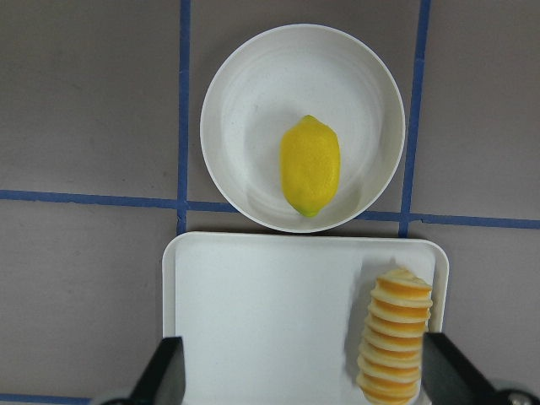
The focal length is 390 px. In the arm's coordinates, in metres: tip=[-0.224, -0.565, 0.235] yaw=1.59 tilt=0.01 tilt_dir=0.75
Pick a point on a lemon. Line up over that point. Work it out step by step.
Lemon: at (310, 164)
Going straight down, the gripper lands at: (282, 232)
Offset right in the image ≈ 0.026 m
Offset up in the image ≈ 0.068 m
Image right, in the arm's axes = (cos(yaw), sin(yaw)) = (cos(1.59), sin(1.59)) = (-0.019, 1.000)
Image up, in the arm's axes = (-sin(yaw), cos(yaw)) = (-1.000, -0.019)
Move = offset right * image right + offset up * image up = 0.026 * (-0.019, 1.000) + 0.068 * (-1.000, -0.019) = (-0.068, 0.025) m
Goal = tip + move = (-0.224, -0.565) + (-0.068, 0.025) = (-0.292, -0.540) m
Distance to move = sqrt((-0.068)^2 + 0.025^2) = 0.072 m
Lined up before moving (within 0.02 m)? 0.072 >= 0.02, so no
